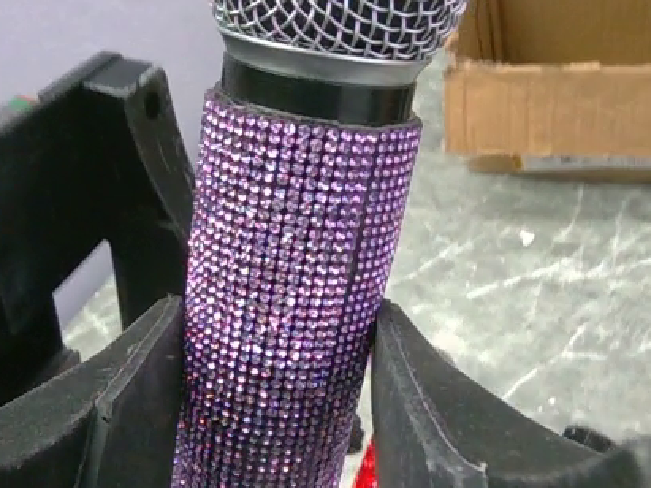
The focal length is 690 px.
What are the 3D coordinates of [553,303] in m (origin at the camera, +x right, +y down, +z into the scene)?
(0.170, 0.044, 0.520)

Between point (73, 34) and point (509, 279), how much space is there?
411 millimetres

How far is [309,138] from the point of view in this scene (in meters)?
0.11

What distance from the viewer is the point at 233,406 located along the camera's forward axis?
0.13 m

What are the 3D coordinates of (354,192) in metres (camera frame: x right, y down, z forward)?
(0.005, -0.009, 0.114)

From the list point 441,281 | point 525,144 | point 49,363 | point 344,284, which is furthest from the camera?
point 441,281

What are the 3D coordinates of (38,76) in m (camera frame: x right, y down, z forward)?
(-0.238, -0.138, 0.558)

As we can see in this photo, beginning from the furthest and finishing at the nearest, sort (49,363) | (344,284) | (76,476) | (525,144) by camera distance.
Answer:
(525,144) > (49,363) > (344,284) > (76,476)

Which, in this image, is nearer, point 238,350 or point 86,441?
point 86,441

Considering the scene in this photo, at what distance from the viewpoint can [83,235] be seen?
17.8 cm

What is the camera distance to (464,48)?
535 mm

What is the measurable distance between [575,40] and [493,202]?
0.543 feet

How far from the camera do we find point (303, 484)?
5.39 inches

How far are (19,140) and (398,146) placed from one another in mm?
86

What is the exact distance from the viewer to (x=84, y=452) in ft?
0.27

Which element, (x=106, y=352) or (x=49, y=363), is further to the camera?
(x=49, y=363)

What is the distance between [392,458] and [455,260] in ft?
1.51

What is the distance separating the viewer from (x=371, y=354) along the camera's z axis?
0.461ft

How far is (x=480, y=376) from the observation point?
505mm

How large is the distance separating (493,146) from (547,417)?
0.20 meters

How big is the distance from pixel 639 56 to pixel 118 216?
0.55m

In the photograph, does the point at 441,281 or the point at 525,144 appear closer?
the point at 525,144

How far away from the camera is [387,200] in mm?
120
